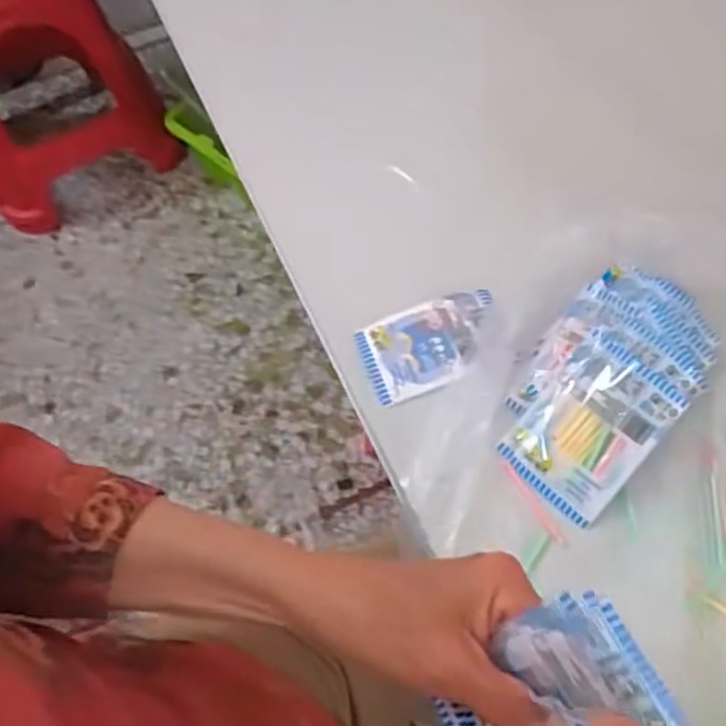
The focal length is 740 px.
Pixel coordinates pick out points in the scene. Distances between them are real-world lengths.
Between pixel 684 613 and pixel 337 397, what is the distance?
0.84 m

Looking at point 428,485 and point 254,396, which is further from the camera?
point 254,396

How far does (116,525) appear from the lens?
1.183ft

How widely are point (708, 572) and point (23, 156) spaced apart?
4.356 ft

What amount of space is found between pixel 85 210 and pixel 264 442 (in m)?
0.61

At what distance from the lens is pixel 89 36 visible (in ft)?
3.99

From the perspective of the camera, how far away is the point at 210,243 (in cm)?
137.7

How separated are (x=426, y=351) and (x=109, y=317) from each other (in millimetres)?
950

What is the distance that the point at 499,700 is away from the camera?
304 mm

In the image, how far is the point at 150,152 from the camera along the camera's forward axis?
1.39 meters

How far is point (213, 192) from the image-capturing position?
4.678ft

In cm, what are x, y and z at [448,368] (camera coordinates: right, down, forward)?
(6.1, 0.4, 51.6)

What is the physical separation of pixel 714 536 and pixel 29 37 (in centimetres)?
136.6

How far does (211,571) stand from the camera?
13.72 inches

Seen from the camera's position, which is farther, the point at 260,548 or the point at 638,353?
the point at 638,353

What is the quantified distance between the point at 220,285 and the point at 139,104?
366 millimetres

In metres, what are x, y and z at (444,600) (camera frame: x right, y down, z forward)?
(0.036, 0.103, 0.321)

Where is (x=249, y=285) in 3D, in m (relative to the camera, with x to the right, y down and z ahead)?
(-0.198, -0.139, 1.329)

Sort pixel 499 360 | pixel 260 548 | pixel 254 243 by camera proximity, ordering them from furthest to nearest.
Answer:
pixel 254 243 > pixel 499 360 > pixel 260 548

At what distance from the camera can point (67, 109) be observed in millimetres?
1548

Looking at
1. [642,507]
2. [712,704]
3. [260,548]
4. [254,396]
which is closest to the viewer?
[260,548]

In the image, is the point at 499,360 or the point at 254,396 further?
the point at 254,396

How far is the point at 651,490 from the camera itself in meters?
0.45
